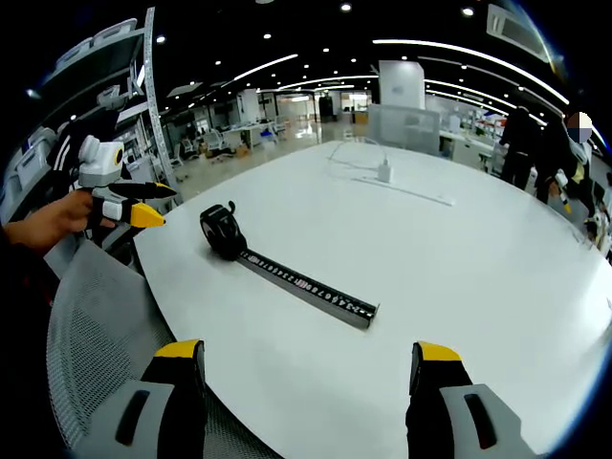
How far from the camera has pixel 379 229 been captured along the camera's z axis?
0.359 m

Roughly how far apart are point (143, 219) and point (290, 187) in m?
0.420

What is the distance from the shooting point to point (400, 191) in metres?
0.480

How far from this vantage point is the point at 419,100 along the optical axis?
3.010 m

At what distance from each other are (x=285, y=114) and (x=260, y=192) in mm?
5516

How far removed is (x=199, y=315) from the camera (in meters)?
0.246

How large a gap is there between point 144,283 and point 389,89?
15.850 ft

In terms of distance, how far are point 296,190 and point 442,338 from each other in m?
0.466

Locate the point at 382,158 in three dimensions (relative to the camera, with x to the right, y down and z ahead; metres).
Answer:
(0.294, -0.338, 0.723)

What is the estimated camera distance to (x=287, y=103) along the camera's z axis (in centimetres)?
475.2

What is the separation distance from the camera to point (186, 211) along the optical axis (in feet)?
1.724

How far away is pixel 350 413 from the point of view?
140mm

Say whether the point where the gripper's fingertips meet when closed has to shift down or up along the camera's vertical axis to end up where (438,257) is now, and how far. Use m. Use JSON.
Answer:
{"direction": "up", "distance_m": 0.037}

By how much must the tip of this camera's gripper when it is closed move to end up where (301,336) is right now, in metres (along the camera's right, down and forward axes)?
(-0.013, 0.046, 0.091)

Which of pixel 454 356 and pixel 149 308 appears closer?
pixel 454 356

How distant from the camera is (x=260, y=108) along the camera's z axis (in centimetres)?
468.4

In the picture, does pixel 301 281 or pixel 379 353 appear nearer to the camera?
pixel 379 353

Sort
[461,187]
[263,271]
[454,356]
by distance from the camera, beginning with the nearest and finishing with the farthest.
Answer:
[454,356] → [263,271] → [461,187]

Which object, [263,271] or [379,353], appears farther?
[263,271]

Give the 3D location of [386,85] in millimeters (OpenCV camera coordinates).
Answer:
(1642, -3343, 3109)

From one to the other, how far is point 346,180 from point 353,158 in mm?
250

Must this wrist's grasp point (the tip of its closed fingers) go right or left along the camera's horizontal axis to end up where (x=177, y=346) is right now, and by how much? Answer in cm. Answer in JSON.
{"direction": "left", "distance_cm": 7.8}

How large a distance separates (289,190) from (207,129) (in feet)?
19.047

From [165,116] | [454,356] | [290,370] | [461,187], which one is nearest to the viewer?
[454,356]

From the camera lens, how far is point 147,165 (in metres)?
0.976

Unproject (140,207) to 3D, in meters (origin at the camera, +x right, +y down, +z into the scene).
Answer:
(-0.186, -0.038, 0.163)

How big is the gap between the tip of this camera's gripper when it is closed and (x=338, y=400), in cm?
9.9
